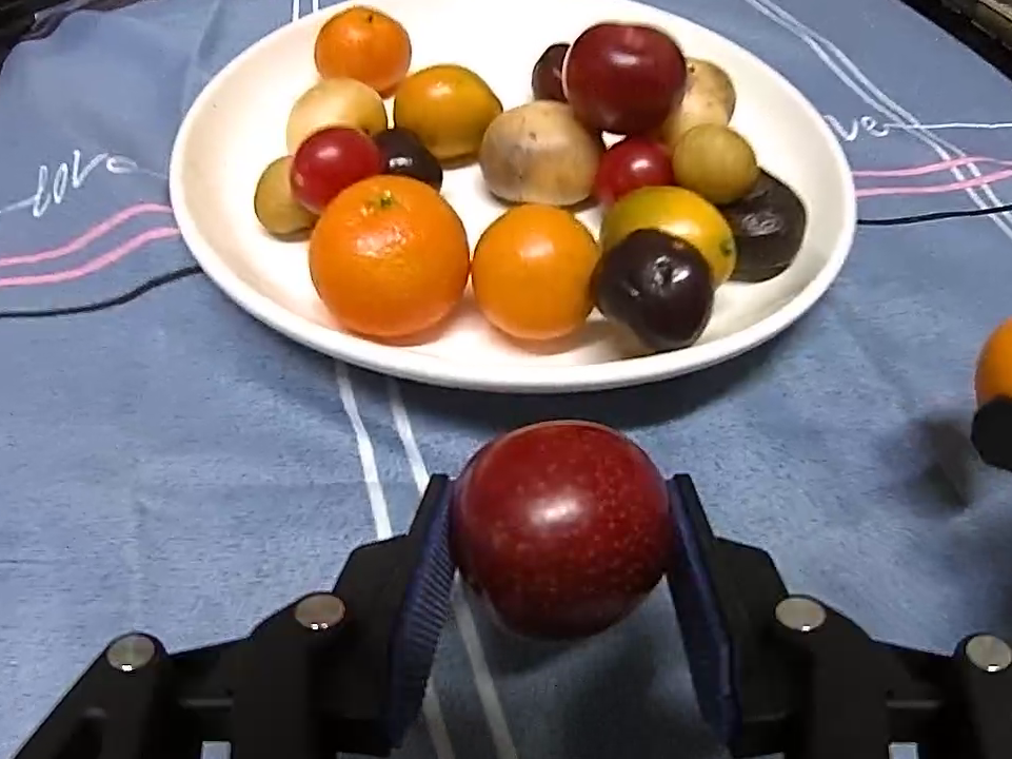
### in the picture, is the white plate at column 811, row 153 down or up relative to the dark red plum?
Up.

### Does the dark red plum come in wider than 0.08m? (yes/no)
No.

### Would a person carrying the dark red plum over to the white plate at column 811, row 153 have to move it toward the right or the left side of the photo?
Right.

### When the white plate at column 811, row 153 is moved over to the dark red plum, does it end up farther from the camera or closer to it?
Closer.

